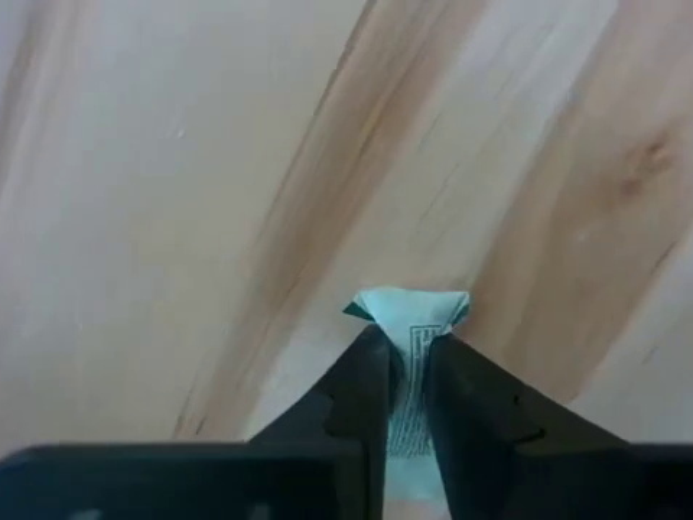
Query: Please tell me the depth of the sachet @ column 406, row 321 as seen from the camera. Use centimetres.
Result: In this image, the depth of the sachet @ column 406, row 321 is roughly 10.0 centimetres.
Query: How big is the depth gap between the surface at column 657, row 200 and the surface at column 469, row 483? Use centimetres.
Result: Relative to the surface at column 469, row 483, the surface at column 657, row 200 is further back by 2.5 centimetres.
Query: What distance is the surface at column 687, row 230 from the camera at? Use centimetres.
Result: The surface at column 687, row 230 lies at roughly 10.0 centimetres from the camera.
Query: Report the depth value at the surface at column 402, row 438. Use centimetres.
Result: The depth of the surface at column 402, row 438 is 10.6 centimetres.
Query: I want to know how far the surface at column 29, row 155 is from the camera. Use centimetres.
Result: The distance from the camera to the surface at column 29, row 155 is 9.1 centimetres.
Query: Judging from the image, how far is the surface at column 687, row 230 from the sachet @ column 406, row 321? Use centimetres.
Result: Going straight from the surface at column 687, row 230 to the sachet @ column 406, row 321 covers 6.6 centimetres.
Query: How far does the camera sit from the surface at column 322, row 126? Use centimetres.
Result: From the lens, the surface at column 322, row 126 is about 9.1 centimetres away.
